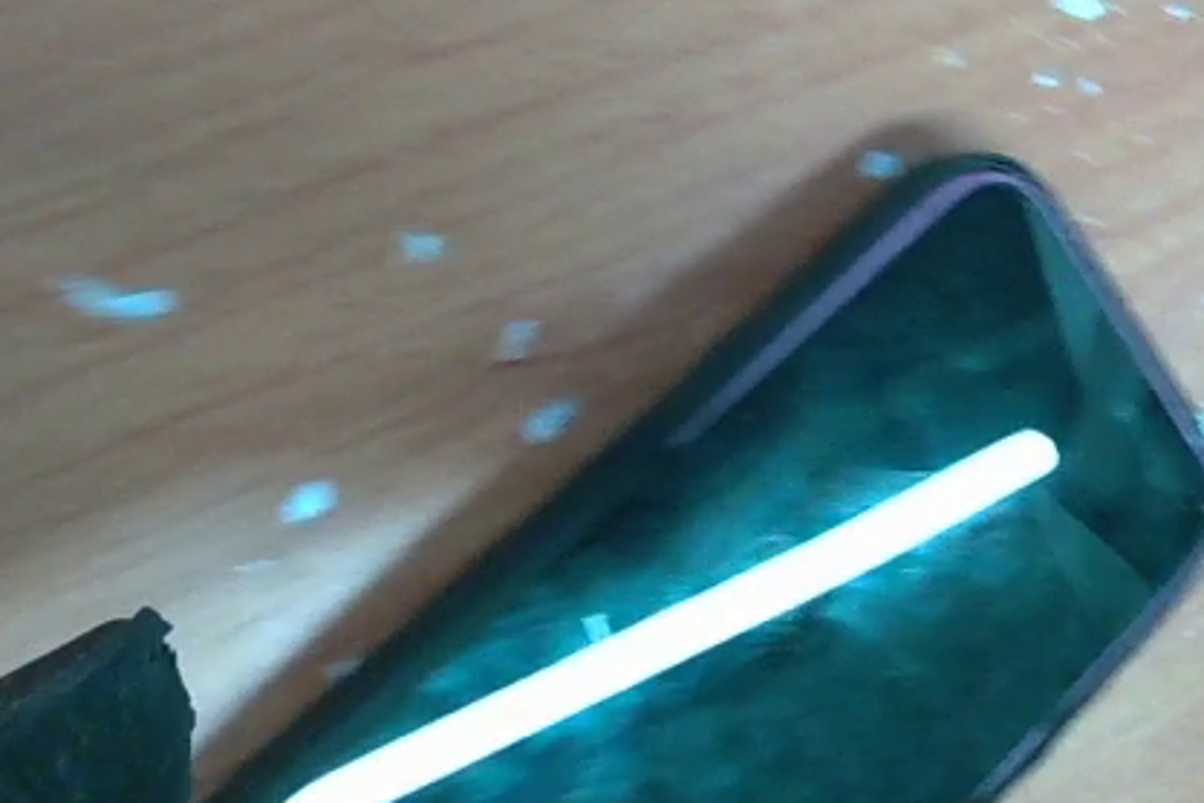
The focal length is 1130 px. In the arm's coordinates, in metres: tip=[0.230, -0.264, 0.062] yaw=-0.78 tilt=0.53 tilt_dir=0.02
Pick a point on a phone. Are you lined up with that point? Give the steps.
Phone: at (711, 709)
Where the gripper would land: (571, 540)
Gap right in the picture ~ 0.018 m
Gap up in the picture ~ -0.023 m
Picture right, in the arm's axes = (cos(yaw), sin(yaw)) = (cos(-0.78), sin(-0.78)) = (0.711, -0.703)
Picture up, in the arm's axes = (-sin(yaw), cos(yaw)) = (0.703, 0.711)
Move = gap right * picture right + gap up * picture up = 0.018 * (0.711, -0.703) + (-0.023) * (0.703, 0.711) = (-0.003, -0.029) m
Target = tip + move = (0.230, -0.264) + (-0.003, -0.029) = (0.227, -0.293) m
Distance to move = sqrt((-0.003)**2 + (-0.029)**2) = 0.029 m
Lined up (within 0.02 m)? 0.029 >= 0.02, so no
